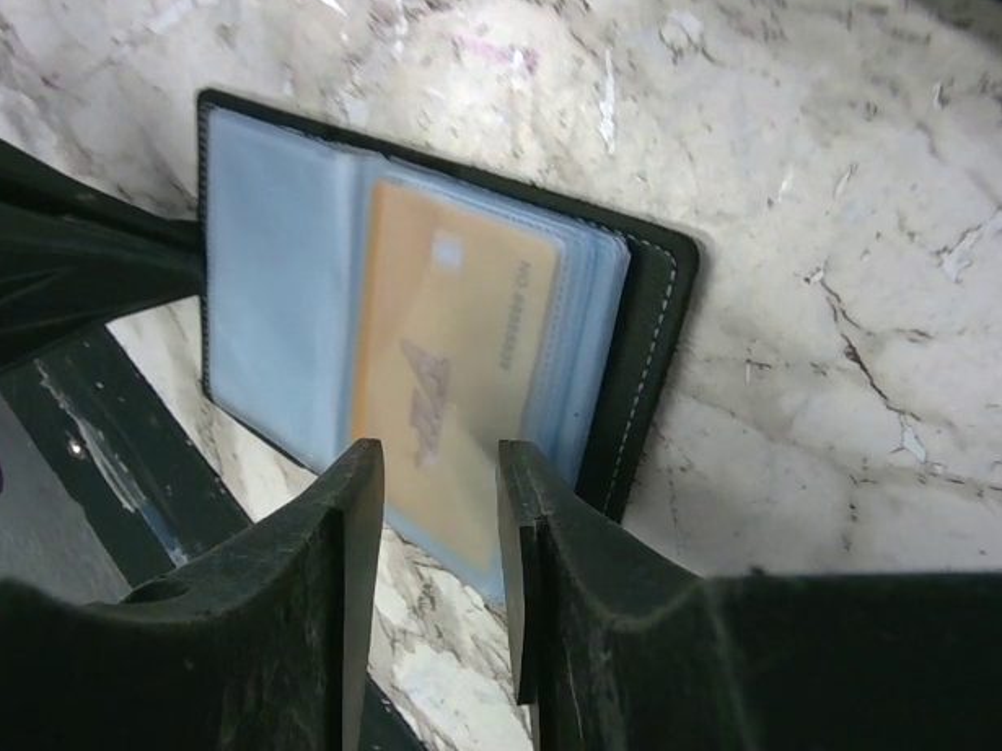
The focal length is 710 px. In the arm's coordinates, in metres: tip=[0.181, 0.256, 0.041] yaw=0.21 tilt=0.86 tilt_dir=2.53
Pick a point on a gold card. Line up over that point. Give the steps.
Gold card: at (461, 269)
Spot straight below the gripper: (492, 427)
Offset right in the image ≈ -0.008 m
Offset up in the image ≈ 0.036 m
Image right, in the arm's axes = (cos(yaw), sin(yaw)) = (cos(0.21), sin(0.21)) = (0.978, 0.208)
Image up, in the arm's axes = (-sin(yaw), cos(yaw)) = (-0.208, 0.978)
Move = offset right · image right + offset up · image up = -0.008 · (0.978, 0.208) + 0.036 · (-0.208, 0.978) = (-0.015, 0.034) m
Goal = tip + move = (0.181, 0.256) + (-0.015, 0.034) = (0.166, 0.290) m
Length of the move = √((-0.015)² + 0.034²) = 0.037 m
Lined up before the move (within 0.02 m)? 0.037 ≥ 0.02, so no
